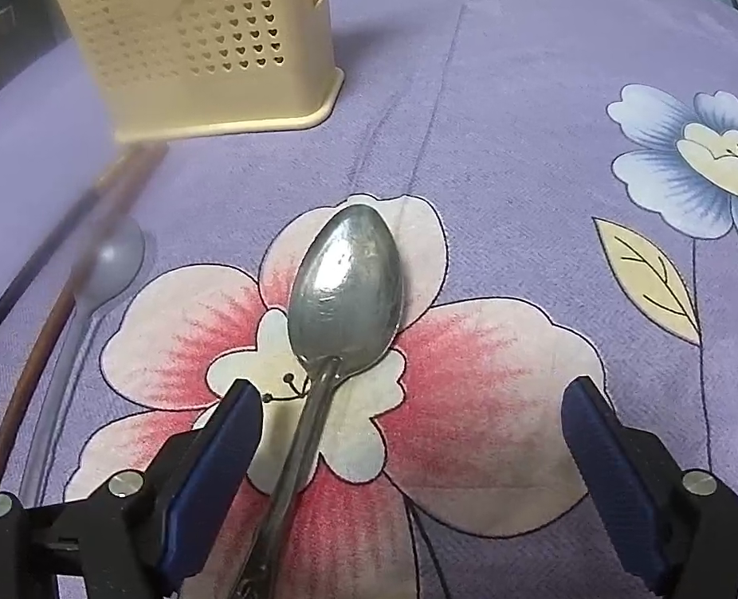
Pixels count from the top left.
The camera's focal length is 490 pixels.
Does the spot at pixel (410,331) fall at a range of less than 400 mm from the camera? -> yes
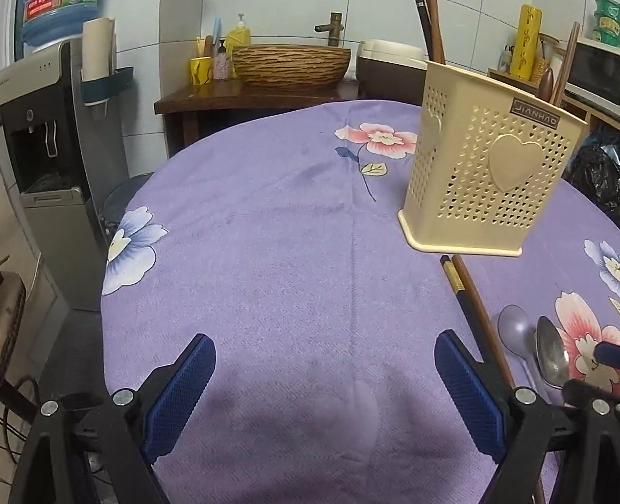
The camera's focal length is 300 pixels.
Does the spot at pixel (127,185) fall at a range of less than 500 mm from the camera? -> no
